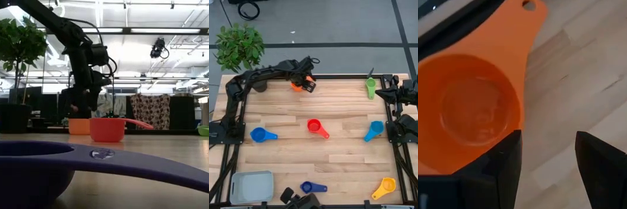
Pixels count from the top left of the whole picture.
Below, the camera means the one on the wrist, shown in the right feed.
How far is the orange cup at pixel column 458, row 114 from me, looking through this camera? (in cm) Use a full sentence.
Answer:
From the lens, the orange cup at pixel column 458, row 114 is about 17.1 cm away.
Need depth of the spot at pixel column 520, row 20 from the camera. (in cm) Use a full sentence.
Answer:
In this image, the depth of the spot at pixel column 520, row 20 is roughly 13.5 cm.
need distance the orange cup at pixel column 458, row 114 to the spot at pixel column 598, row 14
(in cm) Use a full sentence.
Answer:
The 3D distance between the orange cup at pixel column 458, row 114 and the spot at pixel column 598, row 14 comes to 16.1 cm.
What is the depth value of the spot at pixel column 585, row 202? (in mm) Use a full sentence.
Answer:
The range from the camera to the spot at pixel column 585, row 202 is 186 mm.
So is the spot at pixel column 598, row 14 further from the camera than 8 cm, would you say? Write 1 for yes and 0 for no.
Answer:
1
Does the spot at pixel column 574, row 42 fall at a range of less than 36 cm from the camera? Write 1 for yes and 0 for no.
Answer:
1
